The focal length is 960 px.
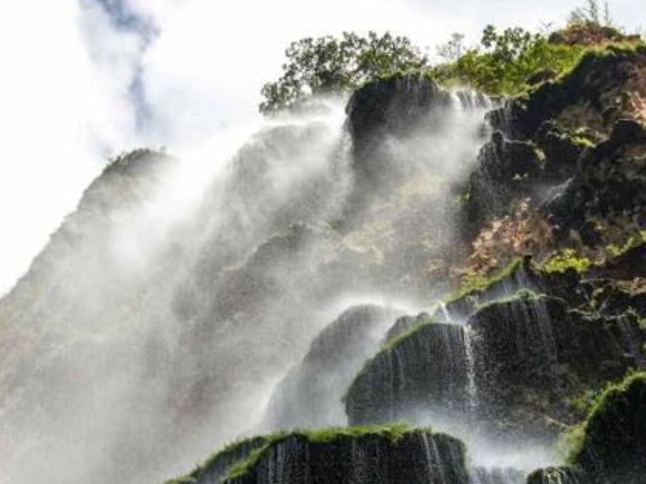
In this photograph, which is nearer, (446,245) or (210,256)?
(446,245)

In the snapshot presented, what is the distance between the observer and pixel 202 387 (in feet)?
114

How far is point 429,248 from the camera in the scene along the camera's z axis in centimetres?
3296

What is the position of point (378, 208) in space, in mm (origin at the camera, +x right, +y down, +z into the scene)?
(2137, -1232, 36463)

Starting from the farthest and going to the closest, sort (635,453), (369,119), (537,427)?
(369,119) > (537,427) > (635,453)

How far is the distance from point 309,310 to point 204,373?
15.9 feet

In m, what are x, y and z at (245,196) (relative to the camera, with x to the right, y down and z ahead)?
(-3.27, -1.93, 42.55)

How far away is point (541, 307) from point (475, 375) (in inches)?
80.9

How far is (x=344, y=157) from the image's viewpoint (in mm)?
39837

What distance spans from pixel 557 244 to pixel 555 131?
598 cm

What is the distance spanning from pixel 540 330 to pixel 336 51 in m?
33.3

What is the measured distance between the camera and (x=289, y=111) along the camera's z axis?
49.6m

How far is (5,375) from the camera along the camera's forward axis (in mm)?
44833

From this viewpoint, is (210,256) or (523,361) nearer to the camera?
(523,361)

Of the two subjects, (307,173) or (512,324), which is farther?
(307,173)

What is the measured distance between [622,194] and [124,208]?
94.1 ft

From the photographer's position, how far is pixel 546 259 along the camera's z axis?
2849 cm

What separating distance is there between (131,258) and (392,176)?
1548 cm

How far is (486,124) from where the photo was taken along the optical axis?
36.6 meters

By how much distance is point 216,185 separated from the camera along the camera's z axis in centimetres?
4535

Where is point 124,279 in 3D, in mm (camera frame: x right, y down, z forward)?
(-9186, 1817, 45859)

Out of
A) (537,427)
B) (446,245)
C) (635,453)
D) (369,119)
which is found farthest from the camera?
(369,119)

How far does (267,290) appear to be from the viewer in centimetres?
3454
